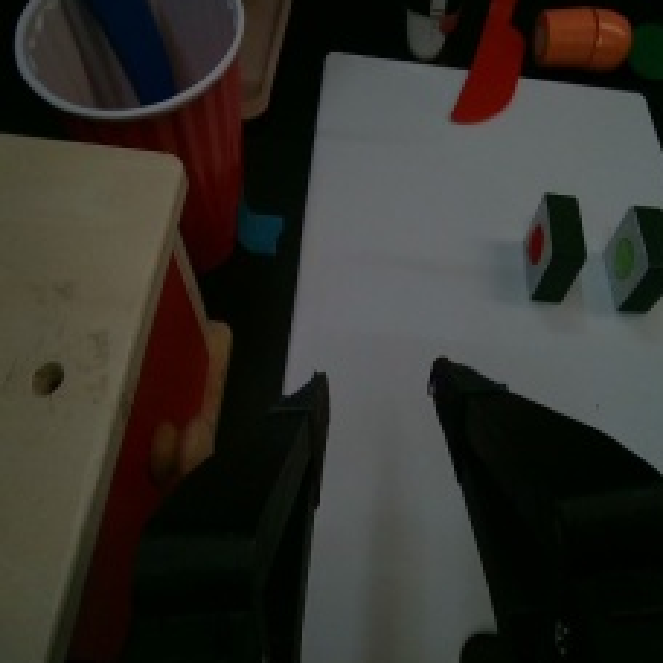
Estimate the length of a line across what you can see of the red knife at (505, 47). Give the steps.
Real size ~ 3.5 cm
Endpoints: (481, 40), (523, 53)
Size in pixels = sqrt((523 - 481)**2 + (53 - 40)**2) = 44 px
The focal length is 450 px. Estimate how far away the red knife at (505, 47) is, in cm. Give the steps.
Distance = focal length * real size / size in pixels = 450 * 3.5 / 44 = 35.8 cm
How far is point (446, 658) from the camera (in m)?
0.197
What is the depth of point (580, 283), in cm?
28.3
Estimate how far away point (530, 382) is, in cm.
25.3
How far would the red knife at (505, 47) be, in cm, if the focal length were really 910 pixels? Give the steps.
Distance = focal length * real size / size in pixels = 910 * 3.5 / 44 = 72.4 cm
